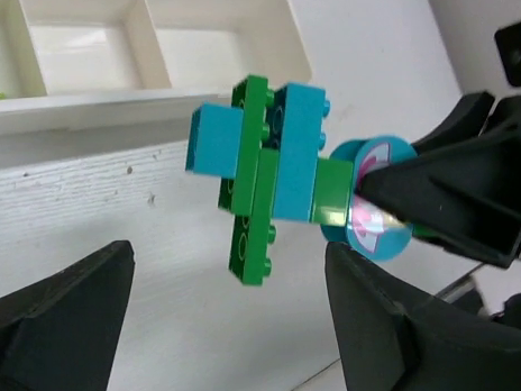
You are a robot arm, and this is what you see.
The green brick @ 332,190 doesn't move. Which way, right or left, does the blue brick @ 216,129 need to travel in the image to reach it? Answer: Right
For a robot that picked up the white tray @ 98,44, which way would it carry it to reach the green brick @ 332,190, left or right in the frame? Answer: Right
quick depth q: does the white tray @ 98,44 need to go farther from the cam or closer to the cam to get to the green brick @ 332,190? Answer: Closer
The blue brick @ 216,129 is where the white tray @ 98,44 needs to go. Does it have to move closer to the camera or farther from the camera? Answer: Closer
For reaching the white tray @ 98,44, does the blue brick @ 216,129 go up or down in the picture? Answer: Up
